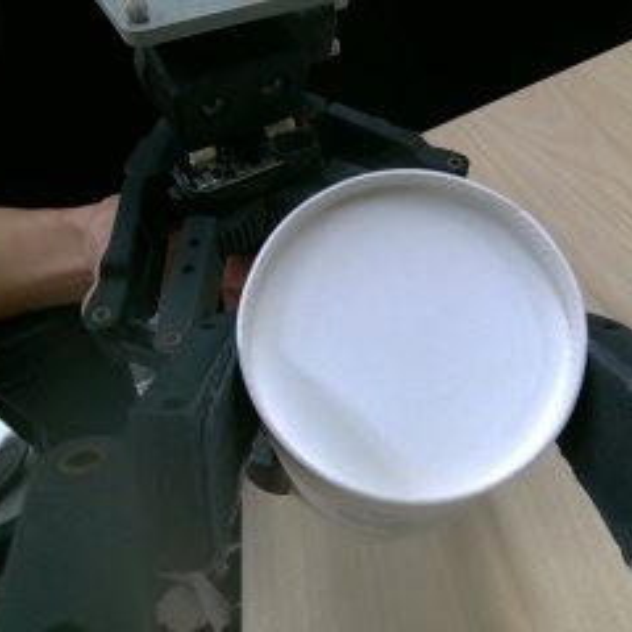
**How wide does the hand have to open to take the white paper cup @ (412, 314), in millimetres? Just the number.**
51

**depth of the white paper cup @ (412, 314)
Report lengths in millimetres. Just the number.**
86

